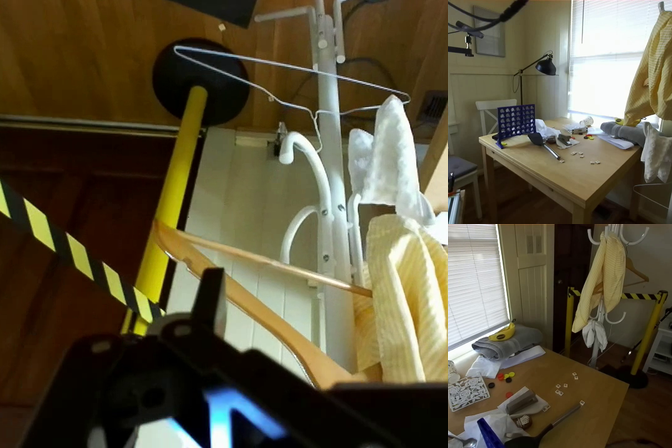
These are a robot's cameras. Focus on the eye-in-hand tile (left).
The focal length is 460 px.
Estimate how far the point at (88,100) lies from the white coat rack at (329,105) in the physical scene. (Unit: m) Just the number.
1.21
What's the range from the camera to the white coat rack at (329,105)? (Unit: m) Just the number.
0.83
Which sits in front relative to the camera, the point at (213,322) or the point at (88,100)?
point at (213,322)
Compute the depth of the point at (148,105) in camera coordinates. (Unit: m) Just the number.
1.76
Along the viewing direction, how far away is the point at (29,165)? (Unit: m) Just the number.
1.77
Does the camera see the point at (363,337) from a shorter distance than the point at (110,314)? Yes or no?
yes
